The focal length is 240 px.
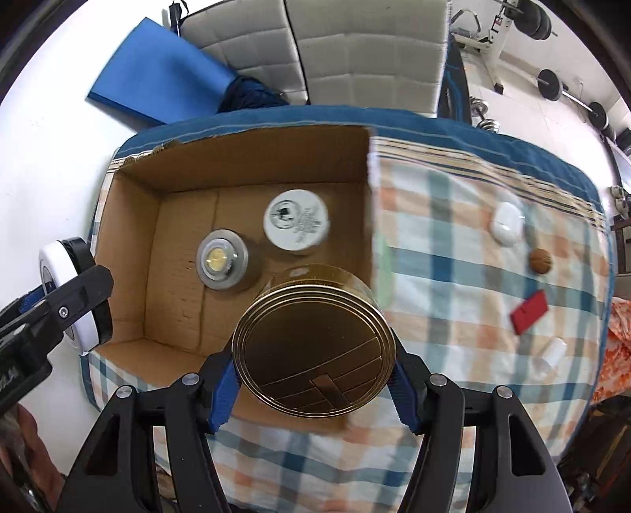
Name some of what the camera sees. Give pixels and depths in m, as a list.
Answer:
- gold tin (314, 347): 0.090 m

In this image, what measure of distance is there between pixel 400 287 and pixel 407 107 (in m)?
0.62

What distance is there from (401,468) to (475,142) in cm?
43.6

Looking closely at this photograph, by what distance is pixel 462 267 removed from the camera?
24.1 centimetres

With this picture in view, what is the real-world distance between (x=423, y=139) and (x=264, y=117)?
0.771ft

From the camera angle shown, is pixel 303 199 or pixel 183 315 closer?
pixel 303 199

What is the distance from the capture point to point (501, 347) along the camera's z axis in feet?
0.71

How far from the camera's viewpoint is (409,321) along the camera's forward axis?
0.804 ft

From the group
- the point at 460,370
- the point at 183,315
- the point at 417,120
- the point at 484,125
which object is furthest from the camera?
the point at 484,125

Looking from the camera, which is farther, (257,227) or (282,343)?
(257,227)

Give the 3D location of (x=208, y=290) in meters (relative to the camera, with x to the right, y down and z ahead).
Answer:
(-0.137, 0.031, 0.307)

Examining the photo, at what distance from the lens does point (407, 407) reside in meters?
0.07

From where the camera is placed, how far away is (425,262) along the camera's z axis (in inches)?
9.88

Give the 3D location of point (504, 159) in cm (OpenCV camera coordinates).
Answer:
(26.2, -14.5, 23.0)

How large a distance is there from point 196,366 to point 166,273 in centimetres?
15.4

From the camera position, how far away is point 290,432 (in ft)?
0.83

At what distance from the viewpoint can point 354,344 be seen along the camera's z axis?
0.09 m

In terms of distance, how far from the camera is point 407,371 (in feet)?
0.27
